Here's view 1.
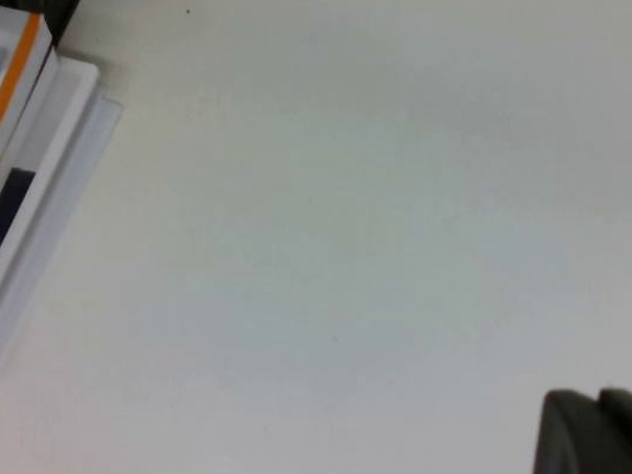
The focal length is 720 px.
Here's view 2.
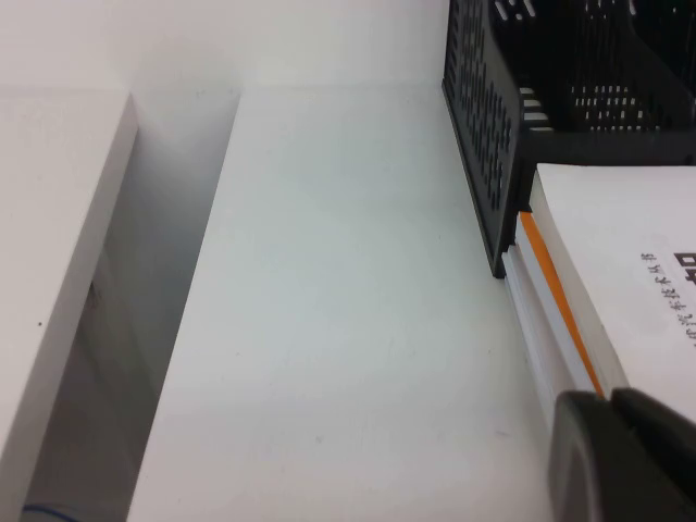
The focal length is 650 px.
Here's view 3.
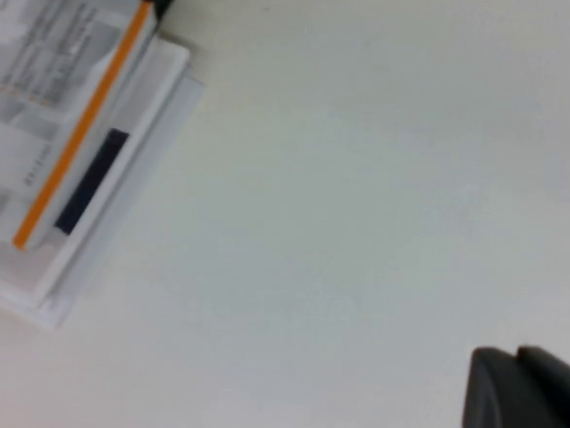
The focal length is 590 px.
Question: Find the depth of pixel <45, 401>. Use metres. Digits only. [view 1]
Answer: 0.393

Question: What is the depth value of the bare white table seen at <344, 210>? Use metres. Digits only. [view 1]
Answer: 0.453

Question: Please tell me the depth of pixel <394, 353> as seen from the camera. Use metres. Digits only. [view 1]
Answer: 0.421

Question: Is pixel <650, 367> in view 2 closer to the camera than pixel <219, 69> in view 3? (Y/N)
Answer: Y.

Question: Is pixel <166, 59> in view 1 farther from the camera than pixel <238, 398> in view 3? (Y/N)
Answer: Y.

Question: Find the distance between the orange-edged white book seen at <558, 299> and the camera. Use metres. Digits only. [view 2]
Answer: 0.298

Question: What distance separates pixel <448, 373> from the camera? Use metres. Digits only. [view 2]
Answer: 0.343

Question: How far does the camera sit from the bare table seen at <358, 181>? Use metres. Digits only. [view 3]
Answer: 0.445

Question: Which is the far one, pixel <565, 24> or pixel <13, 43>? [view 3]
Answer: pixel <565, 24>

